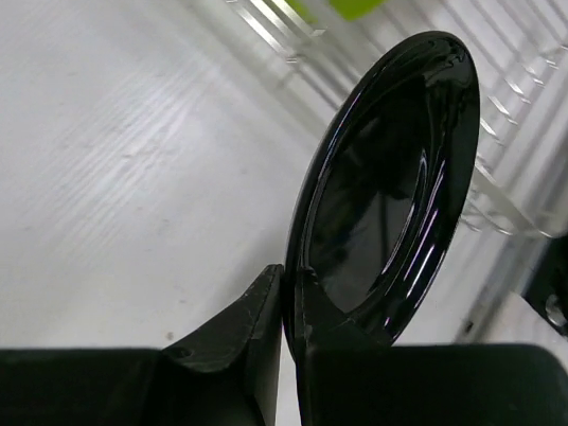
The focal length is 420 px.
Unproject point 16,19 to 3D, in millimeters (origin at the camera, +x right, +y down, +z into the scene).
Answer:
(-170, -123, 276)

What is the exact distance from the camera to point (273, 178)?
0.322 metres

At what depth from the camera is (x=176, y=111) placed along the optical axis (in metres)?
0.303

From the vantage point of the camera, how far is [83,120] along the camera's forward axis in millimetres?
281

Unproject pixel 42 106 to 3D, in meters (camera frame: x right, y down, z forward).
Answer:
(-0.154, -0.068, 0.274)

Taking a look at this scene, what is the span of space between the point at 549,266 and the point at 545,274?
0.011 meters

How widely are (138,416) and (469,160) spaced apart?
19.6cm

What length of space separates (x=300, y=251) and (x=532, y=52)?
45.5cm

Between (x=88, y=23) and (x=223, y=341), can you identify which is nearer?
(x=223, y=341)

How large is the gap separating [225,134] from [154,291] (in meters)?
0.124

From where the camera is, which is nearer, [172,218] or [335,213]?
[335,213]

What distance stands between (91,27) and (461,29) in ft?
1.104

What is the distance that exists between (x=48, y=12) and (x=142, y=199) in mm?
136

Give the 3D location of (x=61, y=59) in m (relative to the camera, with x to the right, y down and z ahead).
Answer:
(-0.146, -0.100, 0.282)

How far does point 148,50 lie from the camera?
0.992 ft

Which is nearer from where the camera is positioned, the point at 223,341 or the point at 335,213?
the point at 223,341

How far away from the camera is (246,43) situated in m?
0.329

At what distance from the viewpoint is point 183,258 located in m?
0.292

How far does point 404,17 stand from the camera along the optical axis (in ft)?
1.270

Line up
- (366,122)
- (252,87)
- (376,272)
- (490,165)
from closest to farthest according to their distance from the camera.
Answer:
1. (366,122)
2. (376,272)
3. (252,87)
4. (490,165)

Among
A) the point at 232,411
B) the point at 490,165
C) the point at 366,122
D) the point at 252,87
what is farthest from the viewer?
the point at 490,165

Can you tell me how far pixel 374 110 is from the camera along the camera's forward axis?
15.8 cm

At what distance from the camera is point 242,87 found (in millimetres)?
323
